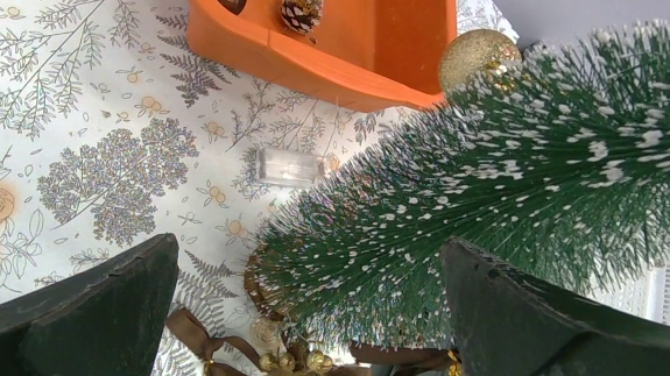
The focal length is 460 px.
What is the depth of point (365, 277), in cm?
20.8
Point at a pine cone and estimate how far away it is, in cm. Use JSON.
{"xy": [302, 6], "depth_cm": 45.1}
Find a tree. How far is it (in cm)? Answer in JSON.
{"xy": [548, 163], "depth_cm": 13.7}
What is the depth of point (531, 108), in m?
0.135
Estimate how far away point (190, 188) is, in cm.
39.4
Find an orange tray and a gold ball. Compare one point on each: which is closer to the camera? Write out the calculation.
Orange tray: at (387, 27), depth ≈ 53.9 cm
Gold ball: at (478, 50), depth ≈ 20.6 cm
Compare the depths: 20.6 < 53.9
Closer: gold ball
